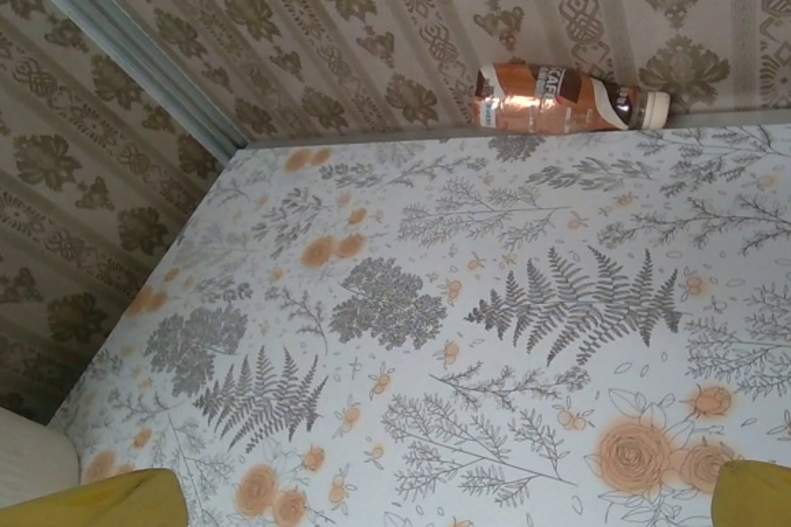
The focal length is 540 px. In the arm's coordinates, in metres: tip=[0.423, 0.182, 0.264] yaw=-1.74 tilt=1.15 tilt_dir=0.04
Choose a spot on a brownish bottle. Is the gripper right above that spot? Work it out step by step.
Brownish bottle: pixel (554, 99)
Spot straight below the gripper: below the image
Offset right in the image ~ 0.020 m
Offset up in the image ~ 0.371 m
Image right, in the arm's axes = (cos(yaw), sin(yaw)) = (cos(-1.74), sin(-1.74)) = (-0.168, -0.986)
Image up, in the arm's axes = (-sin(yaw), cos(yaw)) = (0.986, -0.168)
Move = offset right * image right + offset up * image up = 0.020 * (-0.168, -0.986) + 0.371 * (0.986, -0.168) = (0.362, -0.082) m
Goal = tip + move = (0.423, 0.182) + (0.362, -0.082) = (0.785, 0.100) m
Distance to move = sqrt(0.362**2 + (-0.082)**2) = 0.371 m
Lined up (within 0.02 m)? 0.371 >= 0.02, so no
